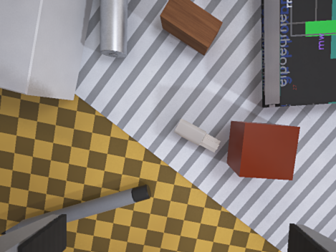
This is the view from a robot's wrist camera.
**Is the plug near column 196, row 135 within 2 cm of the gripper's line of approach? Format: JSON**
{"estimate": false}

**How far should the end effector advance along its axis to be level with the block near column 190, row 24 in cm? Format: JSON**
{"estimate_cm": 7.3}

**What would it take, sideways and vertically, for the arm to point at the box near column 42, row 45 in cm? Format: JSON Count right and up as positive.**
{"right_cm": -8.7, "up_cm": 9.8}

